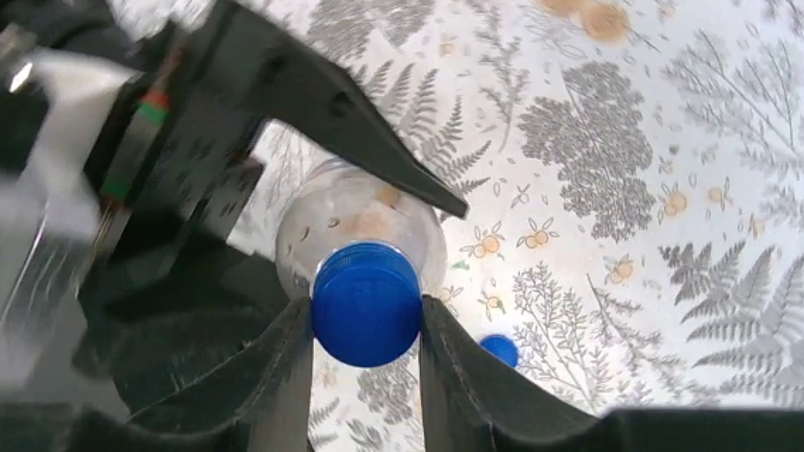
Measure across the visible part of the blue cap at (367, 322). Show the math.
Physical size ≈ 3.3 cm
Edge pixels: (367, 242), (367, 366)
Size in the image = 366 − 242 = 124 px
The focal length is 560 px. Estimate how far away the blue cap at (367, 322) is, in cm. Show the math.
Depth = focal length × physical size / size in the image = 560 × 3.3 / 124 = 14.9 cm
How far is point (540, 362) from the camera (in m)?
0.400
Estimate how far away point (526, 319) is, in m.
0.404
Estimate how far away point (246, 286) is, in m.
0.203
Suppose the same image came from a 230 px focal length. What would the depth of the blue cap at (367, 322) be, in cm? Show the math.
Depth = focal length × physical size / size in the image = 230 × 3.3 / 124 = 6.1 cm
